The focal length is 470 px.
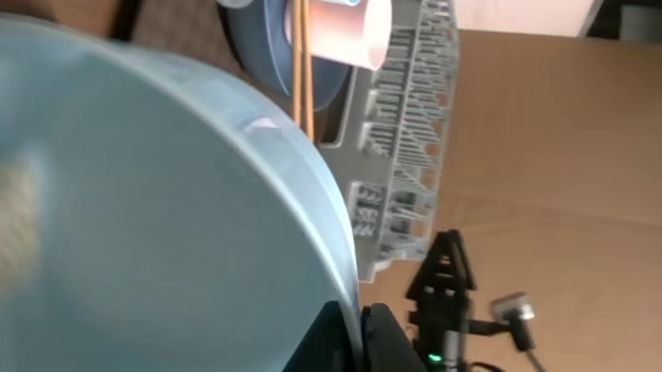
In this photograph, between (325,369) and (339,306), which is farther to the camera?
(339,306)

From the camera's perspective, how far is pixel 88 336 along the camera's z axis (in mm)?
149

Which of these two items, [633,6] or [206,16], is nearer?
[206,16]

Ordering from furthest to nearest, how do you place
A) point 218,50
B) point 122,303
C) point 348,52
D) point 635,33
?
1. point 635,33
2. point 348,52
3. point 218,50
4. point 122,303

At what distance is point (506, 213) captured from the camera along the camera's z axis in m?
1.098

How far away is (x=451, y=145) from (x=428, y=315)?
0.722 meters

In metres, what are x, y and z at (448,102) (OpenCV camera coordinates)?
(0.257, -0.182, 0.999)

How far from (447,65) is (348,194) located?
525 millimetres

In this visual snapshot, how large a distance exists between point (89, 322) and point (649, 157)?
1.187 m

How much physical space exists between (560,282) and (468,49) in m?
0.609

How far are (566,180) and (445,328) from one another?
733mm

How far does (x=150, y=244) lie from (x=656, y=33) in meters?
1.264

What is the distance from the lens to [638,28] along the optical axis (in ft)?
3.416

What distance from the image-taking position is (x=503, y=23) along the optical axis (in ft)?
3.567

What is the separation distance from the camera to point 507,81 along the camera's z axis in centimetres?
113.3

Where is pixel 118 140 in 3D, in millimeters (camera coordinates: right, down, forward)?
(-58, -13, 131)

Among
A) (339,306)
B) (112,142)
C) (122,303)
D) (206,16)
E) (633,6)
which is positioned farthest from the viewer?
(633,6)

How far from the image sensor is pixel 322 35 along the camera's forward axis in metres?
0.401

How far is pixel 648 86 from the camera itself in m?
1.034

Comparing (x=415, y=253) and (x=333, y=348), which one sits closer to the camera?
(x=333, y=348)

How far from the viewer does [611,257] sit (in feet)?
3.357

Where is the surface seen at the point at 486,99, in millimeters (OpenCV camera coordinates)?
(390, -217, 1143)

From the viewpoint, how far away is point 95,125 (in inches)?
5.05
